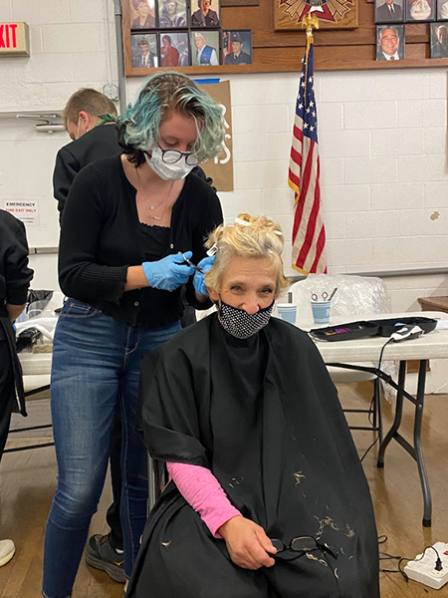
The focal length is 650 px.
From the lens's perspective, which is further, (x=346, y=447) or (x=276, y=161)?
(x=276, y=161)

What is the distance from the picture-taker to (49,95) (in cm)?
405

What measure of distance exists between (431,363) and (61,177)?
2.84 metres

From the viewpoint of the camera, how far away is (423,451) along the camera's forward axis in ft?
10.7

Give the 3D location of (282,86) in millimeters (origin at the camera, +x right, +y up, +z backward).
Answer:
(373, 1360, -4184)

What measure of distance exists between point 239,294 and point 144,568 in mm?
641

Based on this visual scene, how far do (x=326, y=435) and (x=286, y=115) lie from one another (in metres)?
3.07

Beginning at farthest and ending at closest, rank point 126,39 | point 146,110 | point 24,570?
point 126,39
point 24,570
point 146,110

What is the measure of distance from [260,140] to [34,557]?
2.88 m

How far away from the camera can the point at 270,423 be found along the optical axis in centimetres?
155

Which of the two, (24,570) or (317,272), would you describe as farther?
(317,272)

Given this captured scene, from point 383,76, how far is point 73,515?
3572 millimetres

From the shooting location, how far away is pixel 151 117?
5.08 ft

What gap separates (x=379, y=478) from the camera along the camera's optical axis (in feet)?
9.65

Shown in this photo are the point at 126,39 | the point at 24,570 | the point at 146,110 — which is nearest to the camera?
the point at 146,110

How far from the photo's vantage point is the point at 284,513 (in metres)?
1.43

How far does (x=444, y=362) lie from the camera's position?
4254mm

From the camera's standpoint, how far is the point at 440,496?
2732 millimetres

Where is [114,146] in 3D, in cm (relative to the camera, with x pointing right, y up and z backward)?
(-39, 55, -233)

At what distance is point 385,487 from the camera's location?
2.84 metres

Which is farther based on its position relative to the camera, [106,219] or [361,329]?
[361,329]

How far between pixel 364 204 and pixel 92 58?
77.9 inches

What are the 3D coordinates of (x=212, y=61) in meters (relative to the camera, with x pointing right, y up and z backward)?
(-0.07, 1.50, -4.12)
